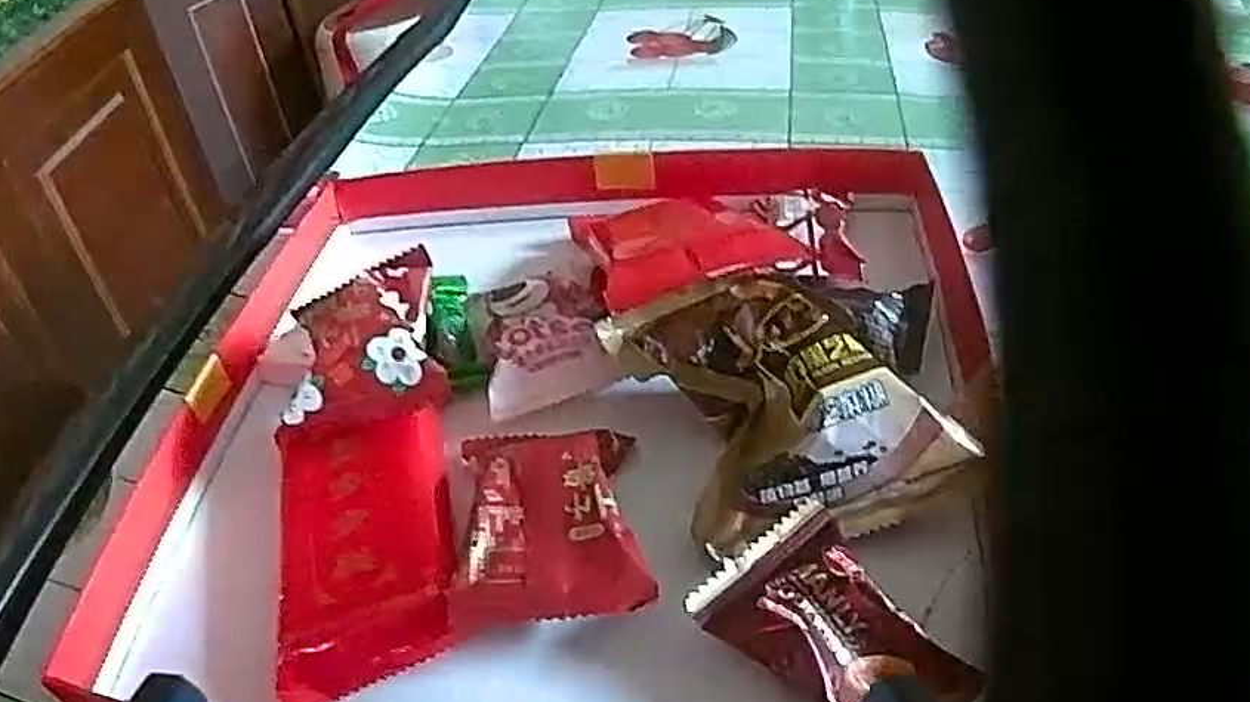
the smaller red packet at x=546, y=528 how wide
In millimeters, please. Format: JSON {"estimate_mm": 44}
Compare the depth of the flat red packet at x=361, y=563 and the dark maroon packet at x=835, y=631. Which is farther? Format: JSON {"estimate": "flat red packet"}
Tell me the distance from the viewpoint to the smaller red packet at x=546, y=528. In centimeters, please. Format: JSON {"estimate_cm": 24.0}
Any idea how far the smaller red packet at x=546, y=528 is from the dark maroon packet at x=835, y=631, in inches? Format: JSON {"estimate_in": 3.1}
